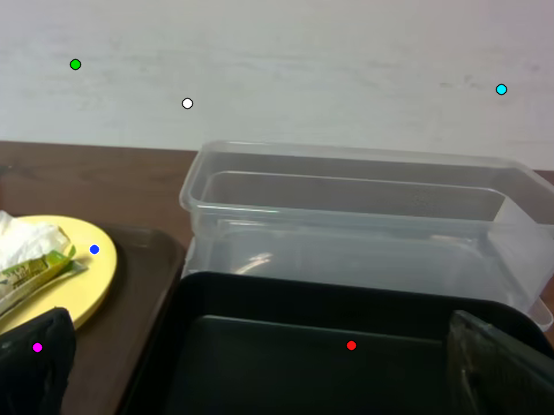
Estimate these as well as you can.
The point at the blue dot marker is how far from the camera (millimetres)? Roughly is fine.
350 millimeters
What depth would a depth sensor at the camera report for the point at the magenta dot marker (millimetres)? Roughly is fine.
80 millimeters
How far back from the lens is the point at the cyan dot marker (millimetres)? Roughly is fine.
571 millimeters
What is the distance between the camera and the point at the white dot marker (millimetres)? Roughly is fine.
569 millimeters
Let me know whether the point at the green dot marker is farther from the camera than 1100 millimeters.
no
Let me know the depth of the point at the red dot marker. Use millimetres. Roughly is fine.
300 millimeters
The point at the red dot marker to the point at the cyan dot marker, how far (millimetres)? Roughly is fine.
478 millimeters
